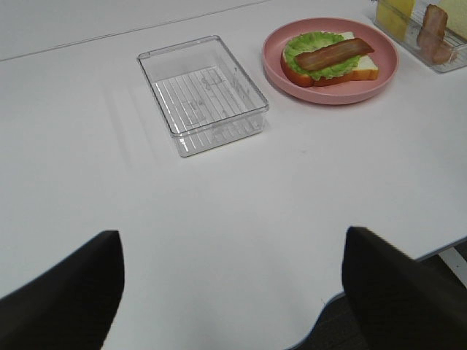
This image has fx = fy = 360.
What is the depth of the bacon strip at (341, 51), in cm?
59.7
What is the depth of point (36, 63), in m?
0.621
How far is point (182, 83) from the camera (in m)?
0.576
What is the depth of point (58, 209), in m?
0.425
